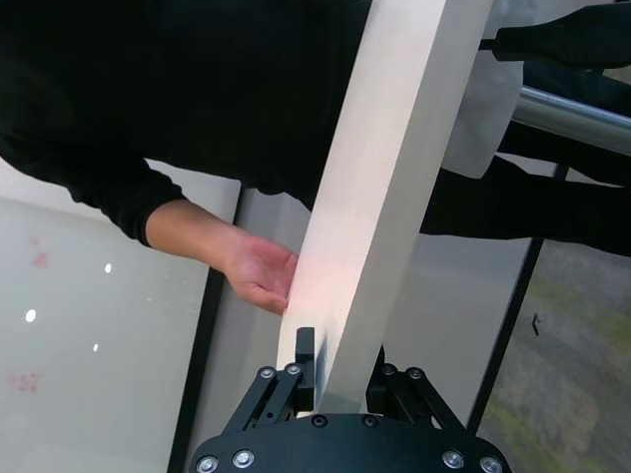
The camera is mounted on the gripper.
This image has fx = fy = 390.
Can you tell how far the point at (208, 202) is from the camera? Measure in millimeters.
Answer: The depth is 1194 millimeters.
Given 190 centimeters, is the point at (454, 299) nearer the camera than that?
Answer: yep
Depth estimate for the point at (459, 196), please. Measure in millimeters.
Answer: That's 720 millimeters.
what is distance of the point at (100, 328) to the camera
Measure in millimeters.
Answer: Close to 1264 millimeters.
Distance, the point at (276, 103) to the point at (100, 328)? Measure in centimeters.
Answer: Around 105.9 centimeters, point to point.
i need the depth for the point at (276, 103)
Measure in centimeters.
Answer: Maybe 59.1 centimeters.
